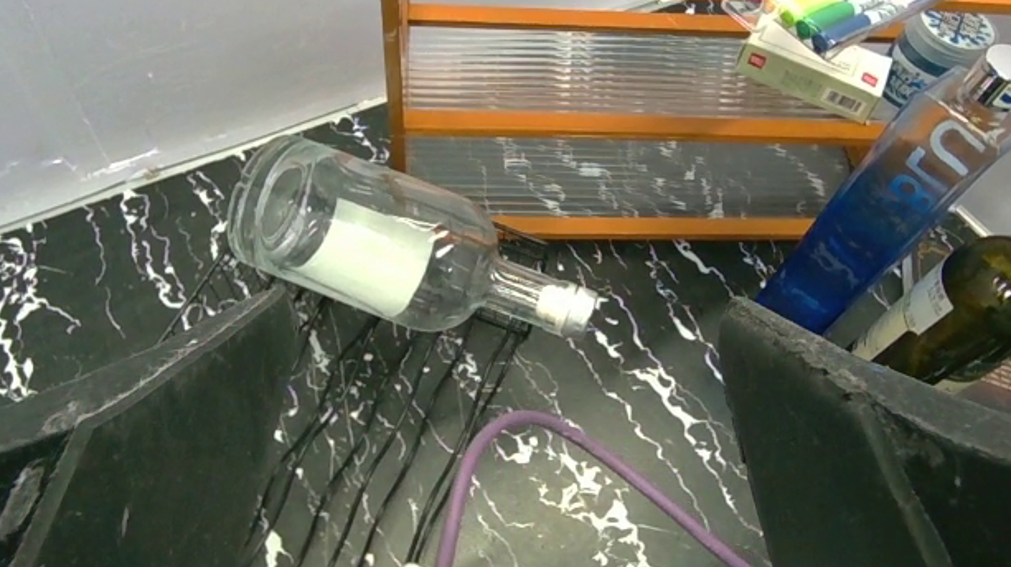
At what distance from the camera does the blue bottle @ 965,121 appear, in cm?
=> 41.3 cm
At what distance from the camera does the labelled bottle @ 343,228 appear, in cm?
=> 45.7 cm
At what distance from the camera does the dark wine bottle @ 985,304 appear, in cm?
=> 44.8 cm
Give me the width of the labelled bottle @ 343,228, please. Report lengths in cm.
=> 8.8 cm
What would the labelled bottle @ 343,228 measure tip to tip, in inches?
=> 9.1 in
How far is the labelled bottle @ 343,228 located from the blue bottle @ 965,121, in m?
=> 0.380 m
